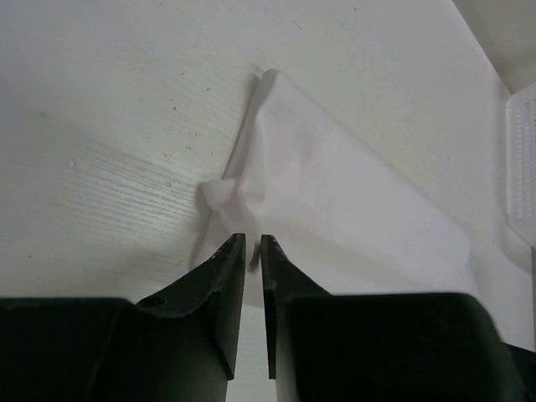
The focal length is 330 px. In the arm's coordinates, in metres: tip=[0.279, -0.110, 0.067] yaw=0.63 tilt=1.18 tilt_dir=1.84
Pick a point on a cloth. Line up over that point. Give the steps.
Cloth: at (302, 182)
Going straight down, the gripper lands at: (191, 246)
Error right in the picture ~ 0.078 m
Error up in the picture ~ 0.047 m
Picture right, in the arm's axes = (cos(yaw), sin(yaw)) = (cos(0.63), sin(0.63)) = (0.808, 0.589)
Picture up, in the arm's axes = (-sin(yaw), cos(yaw)) = (-0.589, 0.808)
Move = error right * picture right + error up * picture up = 0.078 * (0.808, 0.589) + 0.047 * (-0.589, 0.808) = (0.035, 0.084) m
Target = tip + move = (0.279, -0.110) + (0.035, 0.084) = (0.314, -0.026) m
Length of the move = sqrt(0.035**2 + 0.084**2) = 0.091 m
Lined up to begin with (within 0.02 m)? 0.091 >= 0.02, so no
